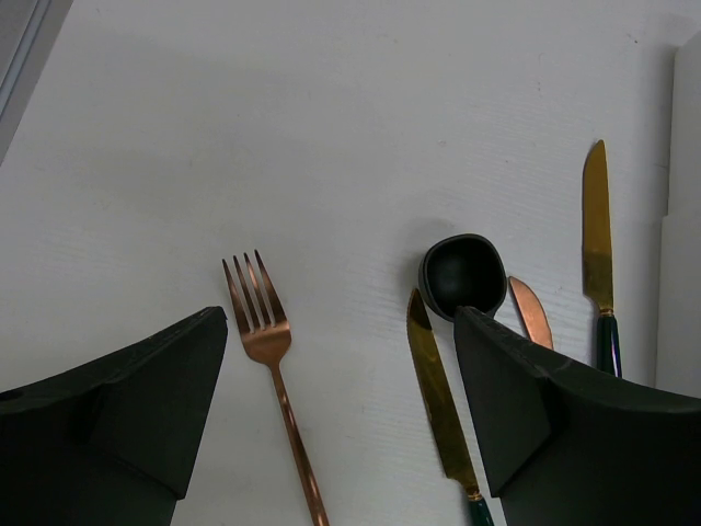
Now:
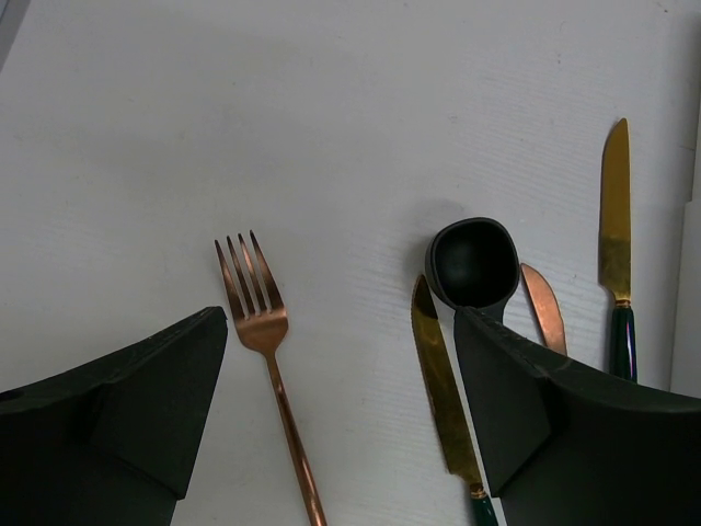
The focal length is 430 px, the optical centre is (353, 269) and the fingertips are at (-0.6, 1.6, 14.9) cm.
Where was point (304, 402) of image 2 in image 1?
[307, 411]
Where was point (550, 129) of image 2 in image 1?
[533, 151]
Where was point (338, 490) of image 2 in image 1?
[341, 495]
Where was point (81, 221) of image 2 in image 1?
[96, 242]
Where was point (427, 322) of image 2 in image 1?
[422, 333]
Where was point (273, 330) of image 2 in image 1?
[277, 343]
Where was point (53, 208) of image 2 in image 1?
[69, 231]
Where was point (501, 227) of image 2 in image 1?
[488, 243]
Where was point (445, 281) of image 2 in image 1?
[437, 294]
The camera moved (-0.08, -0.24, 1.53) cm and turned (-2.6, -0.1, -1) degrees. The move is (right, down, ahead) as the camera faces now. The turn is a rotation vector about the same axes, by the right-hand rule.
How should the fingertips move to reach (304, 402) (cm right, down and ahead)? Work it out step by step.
Same point in image 1: (307, 411)
Lens distortion: small
Without the rotation = (307, 411) rotated by (2.6, 0.1, 1) degrees = (306, 389)
Shift in y = 389 − 402 = -13 px
Pixels from centre = 389 − 269 = 120 px
Depth = (focal length × move down − pixels from centre × move ahead) ÷ shift = (430 × (-0.24) − 120 × 1.53) ÷ (-13) = (-103.2 − 183.6) ÷ (-13) = -286.8 ÷ (-13) = 22.1 cm
Right of the camera = (x − centre x) × depth ÷ focal length = (304 − 353) × 22.1 ÷ 430 = -2.5 cm
Down from the camera = (y − centre y) × depth ÷ focal length = (402 − 269) × 22.1 ÷ 430 = 6.8 cm
From the fingertips = (right, down, depth) − fingertips = (-2.5, 6.8, 22.1) − (-0.6, 1.6, 14.9) = (-1.9, 5.2, 7.2) cm
Between the fingers? no
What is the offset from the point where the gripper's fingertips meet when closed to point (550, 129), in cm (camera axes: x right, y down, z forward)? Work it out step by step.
Same point in image 1: (533, 151)
Lens distortion: small, but the point shifts too little to triangulate reliably
Depth ≈ 25.8 cm
Right of the camera = (x − centre x) × depth ÷ focal length = (550 − 353) × 25.8 ÷ 430 = 11.8 cm
Down from the camera = (y − centre y) × depth ÷ focal length = (129 − 269) × 25.8 ÷ 430 = -8.4 cm
From the fingertips = (right, down, depth) − fingertips = (11.8, -8.4, 25.8) − (-0.6, 1.6, 14.9) = (12.4, -10.0, 10.9) cm
Between the fingers? no
